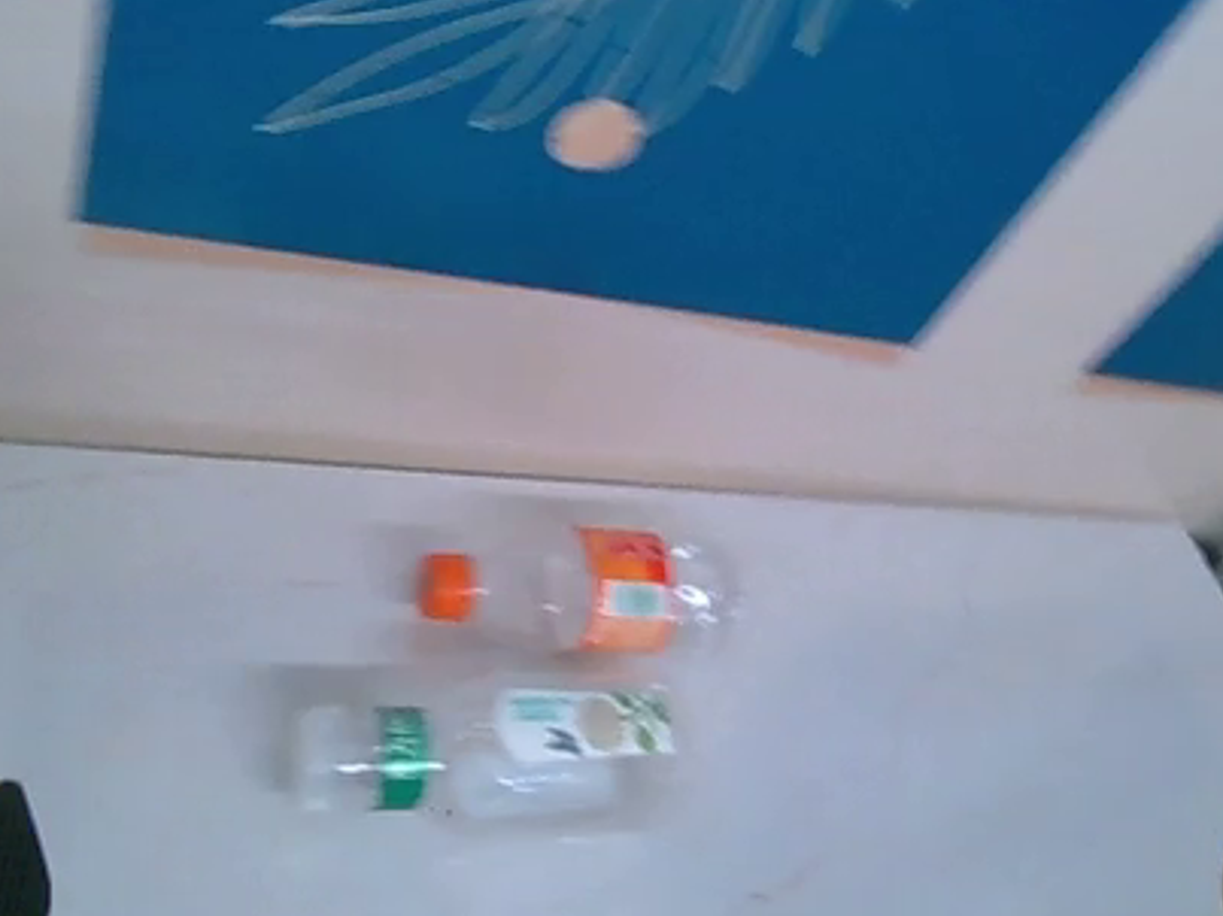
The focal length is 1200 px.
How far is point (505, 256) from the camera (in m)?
0.53
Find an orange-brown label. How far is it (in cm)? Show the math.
Position in the image: (626, 562)
Edges: (625, 531), (628, 649)
Size in the image = sqrt((628 - 625)^2 + (649 - 531)^2) = 118 px
Physical size: about 5.5 cm
Depth = focal length * physical size / size in the image = 1200 * 5.5 / 118 = 55.9 cm
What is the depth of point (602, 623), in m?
0.54
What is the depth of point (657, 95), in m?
0.48
